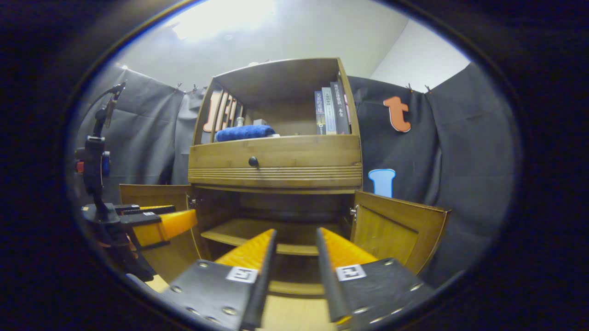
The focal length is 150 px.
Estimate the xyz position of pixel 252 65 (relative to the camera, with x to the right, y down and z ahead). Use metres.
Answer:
(-0.163, -0.444, 0.411)

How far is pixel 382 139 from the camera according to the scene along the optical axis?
706 millimetres

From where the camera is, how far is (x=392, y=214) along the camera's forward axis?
17.8cm

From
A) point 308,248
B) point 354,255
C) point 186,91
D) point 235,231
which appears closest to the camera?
point 354,255

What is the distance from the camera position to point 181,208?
0.35 meters

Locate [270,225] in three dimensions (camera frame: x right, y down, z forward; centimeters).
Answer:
(-10.9, 27.9, 59.5)

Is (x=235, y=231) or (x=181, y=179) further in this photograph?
(x=181, y=179)

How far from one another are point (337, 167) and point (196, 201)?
46.5cm

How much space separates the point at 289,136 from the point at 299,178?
0.12 m

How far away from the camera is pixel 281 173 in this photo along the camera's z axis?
1.178 feet

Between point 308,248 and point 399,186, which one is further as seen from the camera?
point 399,186

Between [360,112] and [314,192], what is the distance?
0.69m

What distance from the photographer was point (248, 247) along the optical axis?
0.338ft

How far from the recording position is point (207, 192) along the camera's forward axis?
1.573ft

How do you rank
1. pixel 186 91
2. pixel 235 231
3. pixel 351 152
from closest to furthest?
1. pixel 351 152
2. pixel 235 231
3. pixel 186 91

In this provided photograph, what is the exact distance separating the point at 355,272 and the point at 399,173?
2.630 feet

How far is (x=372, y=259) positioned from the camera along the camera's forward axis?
0.243 feet

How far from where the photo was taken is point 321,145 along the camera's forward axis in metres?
0.35

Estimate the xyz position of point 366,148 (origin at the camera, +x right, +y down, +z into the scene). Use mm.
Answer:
(384, -125, 725)

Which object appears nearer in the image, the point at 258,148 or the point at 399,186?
the point at 258,148

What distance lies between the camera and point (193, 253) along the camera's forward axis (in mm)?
356

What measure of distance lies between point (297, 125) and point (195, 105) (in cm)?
77.5

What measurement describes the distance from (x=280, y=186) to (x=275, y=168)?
0.05 meters
